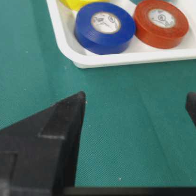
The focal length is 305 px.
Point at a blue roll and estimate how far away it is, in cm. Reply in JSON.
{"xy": [105, 27], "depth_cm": 37.0}
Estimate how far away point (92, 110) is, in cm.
32.5
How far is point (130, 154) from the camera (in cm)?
30.1
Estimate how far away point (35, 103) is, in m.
0.319
